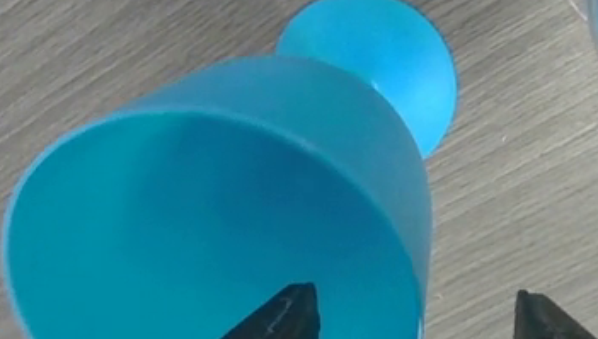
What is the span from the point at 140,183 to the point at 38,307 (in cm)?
4.1

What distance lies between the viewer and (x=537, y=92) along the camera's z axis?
0.906ft

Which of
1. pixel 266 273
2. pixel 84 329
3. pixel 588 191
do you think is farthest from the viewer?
pixel 588 191

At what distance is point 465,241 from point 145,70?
150 mm

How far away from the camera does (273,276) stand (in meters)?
0.21

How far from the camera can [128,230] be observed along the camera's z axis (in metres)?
0.19

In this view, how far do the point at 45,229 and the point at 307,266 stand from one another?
7.5cm

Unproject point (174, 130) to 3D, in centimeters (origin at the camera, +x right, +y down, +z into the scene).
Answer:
(-3.1, -1.0, 20.0)

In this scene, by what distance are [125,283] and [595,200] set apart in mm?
189

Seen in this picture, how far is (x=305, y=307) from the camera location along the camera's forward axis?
13.0 cm

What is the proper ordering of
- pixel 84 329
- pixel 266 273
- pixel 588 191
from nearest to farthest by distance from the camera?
pixel 84 329 → pixel 266 273 → pixel 588 191

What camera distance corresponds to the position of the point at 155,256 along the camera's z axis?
196 millimetres

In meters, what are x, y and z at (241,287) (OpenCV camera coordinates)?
(-0.015, 0.033, 0.207)

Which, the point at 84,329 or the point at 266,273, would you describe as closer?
the point at 84,329

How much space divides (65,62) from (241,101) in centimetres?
20.3

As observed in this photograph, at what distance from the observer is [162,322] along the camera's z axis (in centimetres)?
18.7

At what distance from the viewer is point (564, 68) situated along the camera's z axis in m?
0.27

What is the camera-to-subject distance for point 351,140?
0.15 meters

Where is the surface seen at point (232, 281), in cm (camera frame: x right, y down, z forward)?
(-1.7, 3.1, 20.6)

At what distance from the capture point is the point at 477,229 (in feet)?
0.99

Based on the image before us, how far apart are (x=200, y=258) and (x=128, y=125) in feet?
0.16
